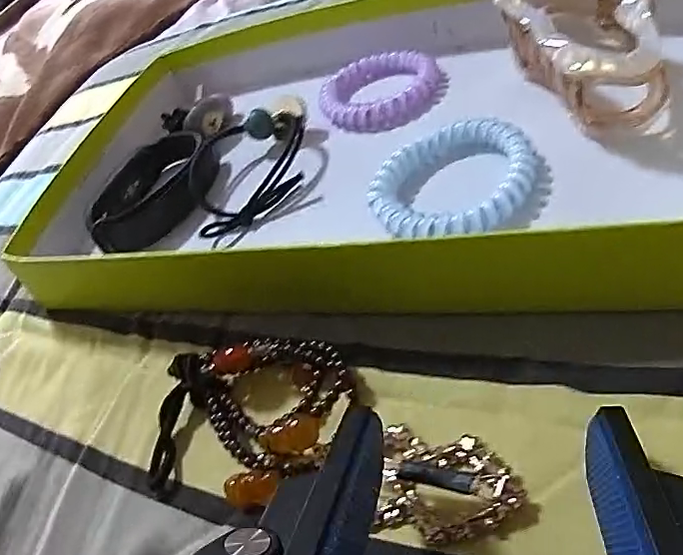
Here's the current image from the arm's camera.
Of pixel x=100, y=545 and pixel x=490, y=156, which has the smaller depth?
pixel x=100, y=545
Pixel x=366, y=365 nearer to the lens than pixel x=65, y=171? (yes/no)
yes
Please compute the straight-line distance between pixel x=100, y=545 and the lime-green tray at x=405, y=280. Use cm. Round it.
about 12 centimeters
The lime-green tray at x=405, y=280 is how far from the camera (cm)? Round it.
about 15 centimeters
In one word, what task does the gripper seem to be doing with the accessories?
Sorting
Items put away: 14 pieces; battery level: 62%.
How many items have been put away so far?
14 pieces
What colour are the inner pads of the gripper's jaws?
The inner pads are blue.
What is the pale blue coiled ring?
It is a spiral hair tie.
